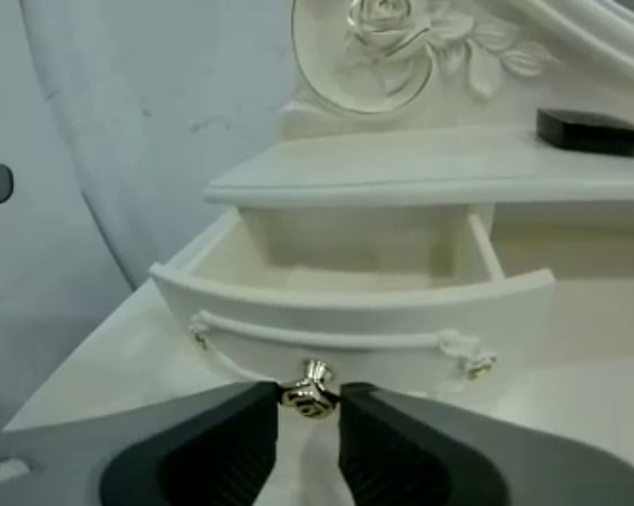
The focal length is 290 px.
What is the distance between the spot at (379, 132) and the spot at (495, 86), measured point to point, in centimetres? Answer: 10.7 centimetres
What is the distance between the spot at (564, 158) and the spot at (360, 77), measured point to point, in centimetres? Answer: 17.1 centimetres
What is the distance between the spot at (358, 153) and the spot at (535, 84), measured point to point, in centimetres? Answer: 16.5 centimetres
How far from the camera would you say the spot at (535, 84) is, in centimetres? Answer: 18.0 centimetres
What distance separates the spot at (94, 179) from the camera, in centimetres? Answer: 45.5 centimetres
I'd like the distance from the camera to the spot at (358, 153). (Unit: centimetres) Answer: 19.2 centimetres
